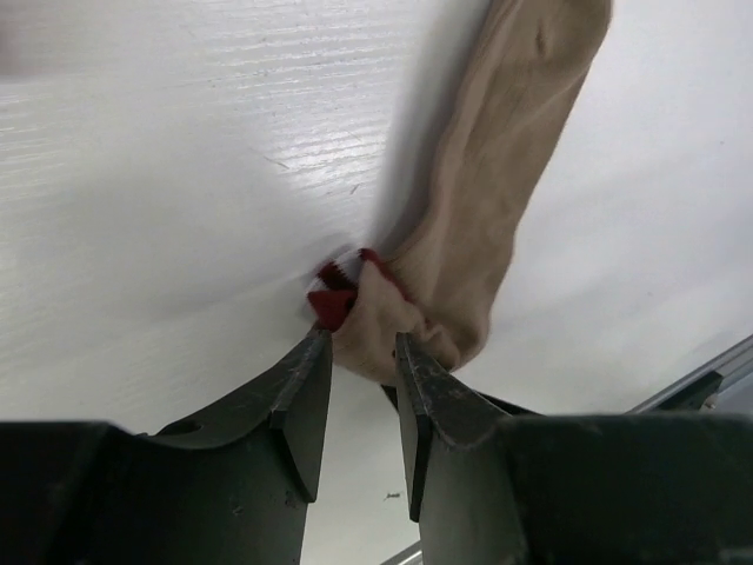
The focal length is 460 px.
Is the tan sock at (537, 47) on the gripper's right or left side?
The tan sock at (537, 47)? right.
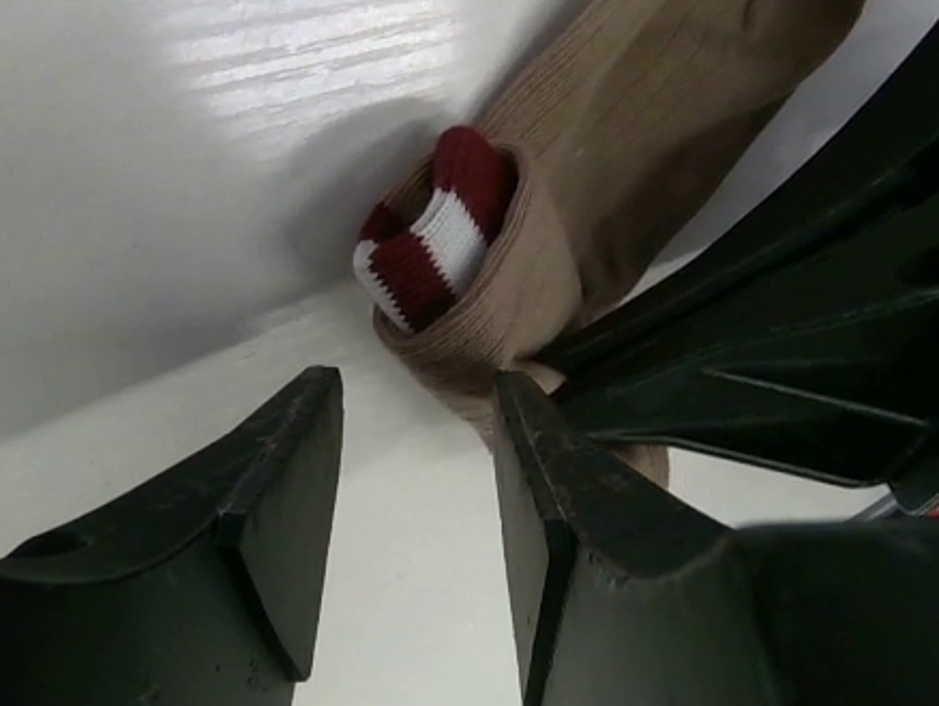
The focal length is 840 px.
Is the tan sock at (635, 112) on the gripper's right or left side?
The tan sock at (635, 112)? right.
